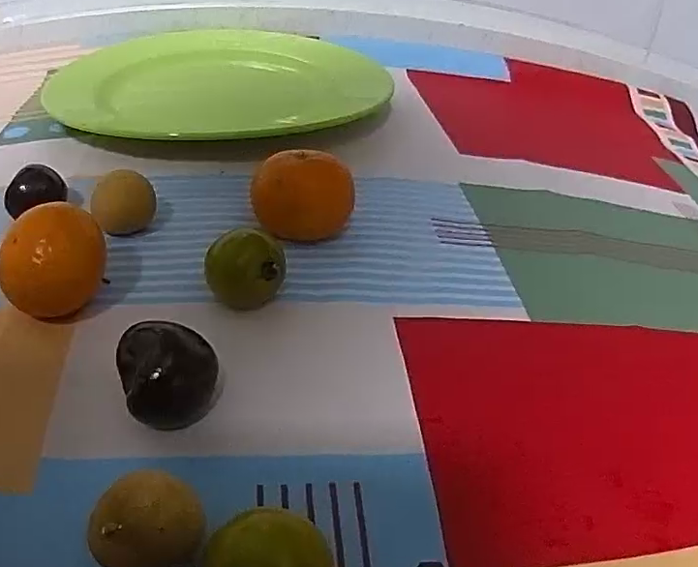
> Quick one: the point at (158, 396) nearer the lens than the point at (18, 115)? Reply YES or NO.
YES
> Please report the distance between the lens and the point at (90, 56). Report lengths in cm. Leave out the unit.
38.3
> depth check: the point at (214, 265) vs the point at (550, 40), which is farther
point at (550, 40)
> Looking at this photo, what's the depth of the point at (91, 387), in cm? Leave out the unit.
17.2
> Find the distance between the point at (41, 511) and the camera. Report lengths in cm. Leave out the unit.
13.5
